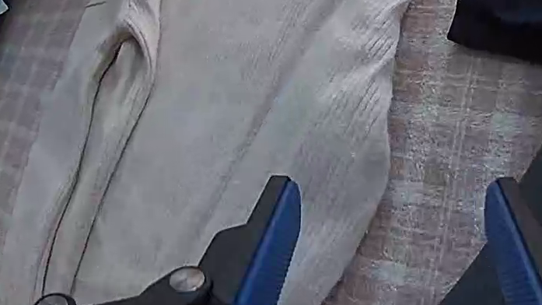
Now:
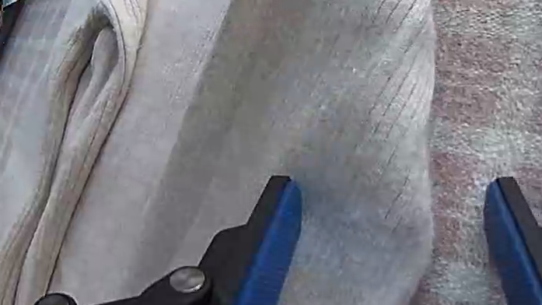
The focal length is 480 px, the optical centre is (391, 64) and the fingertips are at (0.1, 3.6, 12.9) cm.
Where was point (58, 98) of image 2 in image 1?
[86, 99]
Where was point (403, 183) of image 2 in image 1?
[371, 148]
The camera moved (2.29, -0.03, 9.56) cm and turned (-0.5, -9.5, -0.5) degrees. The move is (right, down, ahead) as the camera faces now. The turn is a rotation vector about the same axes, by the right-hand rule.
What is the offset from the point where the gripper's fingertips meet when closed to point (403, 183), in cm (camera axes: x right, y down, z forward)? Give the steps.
In image 1: (371, 148)
Lens distortion: small
Without the rotation = (371, 148) rotated by (0.5, 9.5, 0.5) degrees = (450, 144)
Disparity in x = 450 - 403 = 47 px
Pixels from centre = 450 - 391 = 59 px
Depth = (focal length * move right - pixels from centre * move ahead) / disparity = (480 * 2.29 - 59 * 9.56) / 47 = (1099.2 - 564.04) / 47 = 535.16 / 47 = 11.4 cm
Right of the camera = (x - centre x) * depth / focal length = (403 - 391) * 11.4 / 480 = 0.3 cm
Down from the camera = (y - centre y) * depth / focal length = (183 - 64) * 11.4 / 480 = 2.8 cm
From the fingertips = (right, down, depth) - fingertips = (0.3, 2.8, 11.4) - (0.1, 3.6, 12.9) = (0.2, -0.8, -1.5) cm
Would the fingertips close on that exact spot? maybe
